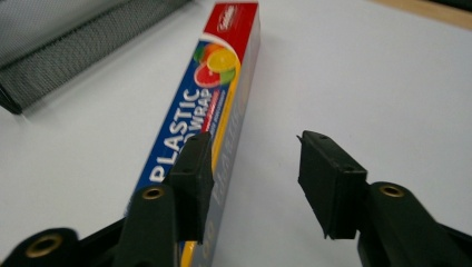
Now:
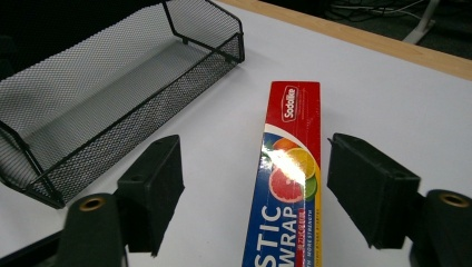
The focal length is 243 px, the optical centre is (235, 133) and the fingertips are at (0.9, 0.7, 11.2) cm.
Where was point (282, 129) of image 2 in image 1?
[215, 36]
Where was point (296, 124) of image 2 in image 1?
[229, 32]
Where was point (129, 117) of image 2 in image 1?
[83, 30]
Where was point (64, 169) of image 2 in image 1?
[15, 74]
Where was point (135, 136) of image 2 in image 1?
[89, 54]
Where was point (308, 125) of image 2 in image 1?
[239, 33]
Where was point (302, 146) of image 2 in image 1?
[229, 48]
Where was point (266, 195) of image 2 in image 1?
[190, 81]
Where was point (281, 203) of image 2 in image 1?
[200, 87]
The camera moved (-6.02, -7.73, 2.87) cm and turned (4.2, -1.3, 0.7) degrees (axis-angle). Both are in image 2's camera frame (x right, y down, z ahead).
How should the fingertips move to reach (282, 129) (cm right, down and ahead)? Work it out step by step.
Match in image 1: (215, 36)
Lens distortion: small
Corrected for the turn = (215, 36) rotated by (-4.2, 1.3, -0.7) degrees = (220, 56)
Parallax in y = 56 − 129 = -73 px
Pixels from centre = 56 − 133 = -77 px
Depth = (focal length × move down − pixels from centre × move ahead) / parallax = (243 × (-7.73) − (-77) × 2.87) / (-73) = (-1878.39 − (-220.99)) / (-73) = -1657.4 / (-73) = 22.7 cm
Right of the camera = (x − centre x) × depth / focal length = (282 − 235) × 22.7 / 243 = 4.4 cm
Down from the camera = (y − centre y) × depth / focal length = (129 − 133) × 22.7 / 243 = -0.4 cm
From the fingertips = (right, down, depth) − fingertips = (4.4, -0.4, 22.7) − (0.9, 0.7, 11.2) = (3.5, -1.1, 11.5) cm
Between the fingers? no
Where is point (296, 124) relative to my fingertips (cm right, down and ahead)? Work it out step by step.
Match in image 1: (229, 32)
Lens distortion: small
Corrected for the turn = (229, 32) rotated by (-4.2, 1.3, -0.7) degrees = (234, 52)
Parallax in y = 52 − 124 = -72 px
Pixels from centre = 52 − 133 = -81 px
Depth = (focal length × move down − pixels from centre × move ahead) / parallax = (243 × (-7.73) − (-81) × 2.87) / (-72) = (-1878.39 − (-232.47)) / (-72) = -1645.92 / (-72) = 22.9 cm
Right of the camera = (x − centre x) × depth / focal length = (296 − 235) × 22.9 / 243 = 5.7 cm
Down from the camera = (y − centre y) × depth / focal length = (124 − 133) × 22.9 / 243 = -0.8 cm
From the fingertips = (right, down, depth) − fingertips = (5.7, -0.8, 22.9) − (0.9, 0.7, 11.2) = (4.8, -1.5, 11.7) cm
Between the fingers? no
